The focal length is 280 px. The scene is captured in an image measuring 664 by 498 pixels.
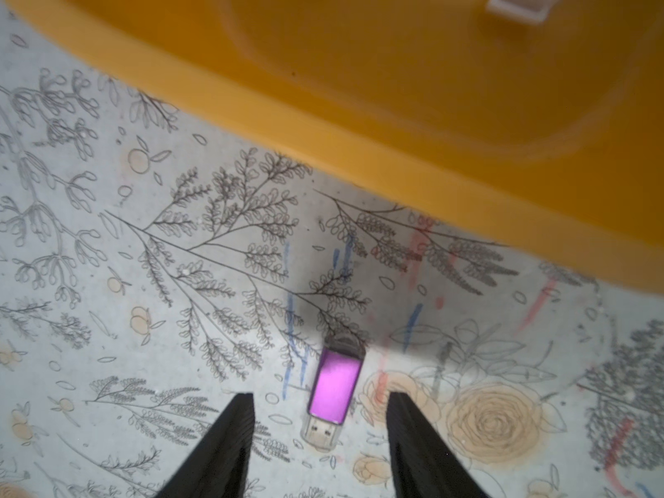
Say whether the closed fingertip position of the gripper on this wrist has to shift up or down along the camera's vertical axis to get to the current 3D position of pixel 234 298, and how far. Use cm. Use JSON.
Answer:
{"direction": "up", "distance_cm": 3.1}

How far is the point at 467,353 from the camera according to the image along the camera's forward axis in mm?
113

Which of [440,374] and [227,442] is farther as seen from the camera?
[440,374]

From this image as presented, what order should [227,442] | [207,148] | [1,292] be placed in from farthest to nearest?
[1,292]
[207,148]
[227,442]

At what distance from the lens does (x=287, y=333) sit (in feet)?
0.393

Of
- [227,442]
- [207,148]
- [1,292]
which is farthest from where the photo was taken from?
[1,292]

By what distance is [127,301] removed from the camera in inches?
4.89

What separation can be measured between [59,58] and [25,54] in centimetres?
1.5

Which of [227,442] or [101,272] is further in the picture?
[101,272]

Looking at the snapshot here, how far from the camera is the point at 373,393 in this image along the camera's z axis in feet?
0.403

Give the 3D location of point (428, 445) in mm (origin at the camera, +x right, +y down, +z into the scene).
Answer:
(24, 46, 71)

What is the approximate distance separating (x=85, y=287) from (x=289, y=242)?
0.331 feet

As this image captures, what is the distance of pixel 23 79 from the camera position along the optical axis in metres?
0.104

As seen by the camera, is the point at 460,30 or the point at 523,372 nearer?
the point at 460,30

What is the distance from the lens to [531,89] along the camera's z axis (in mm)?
87

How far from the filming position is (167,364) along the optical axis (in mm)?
131

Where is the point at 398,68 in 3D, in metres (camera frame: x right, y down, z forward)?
(0.021, -0.053, 0.089)

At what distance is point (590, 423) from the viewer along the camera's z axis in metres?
0.116

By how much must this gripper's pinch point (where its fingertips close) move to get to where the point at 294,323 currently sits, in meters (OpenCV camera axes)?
(-0.012, -0.021, 0.023)

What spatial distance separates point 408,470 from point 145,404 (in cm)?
13.2

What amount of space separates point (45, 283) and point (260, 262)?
0.356 ft

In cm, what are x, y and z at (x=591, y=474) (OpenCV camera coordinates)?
(10.8, 8.8, 12.1)

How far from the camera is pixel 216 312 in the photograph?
12.1 centimetres

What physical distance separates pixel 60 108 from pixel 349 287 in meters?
0.132

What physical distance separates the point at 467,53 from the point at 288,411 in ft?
0.484

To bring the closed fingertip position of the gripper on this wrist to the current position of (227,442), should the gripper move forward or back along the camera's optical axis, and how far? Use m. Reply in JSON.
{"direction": "back", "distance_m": 0.025}

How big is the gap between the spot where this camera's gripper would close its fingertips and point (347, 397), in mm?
25
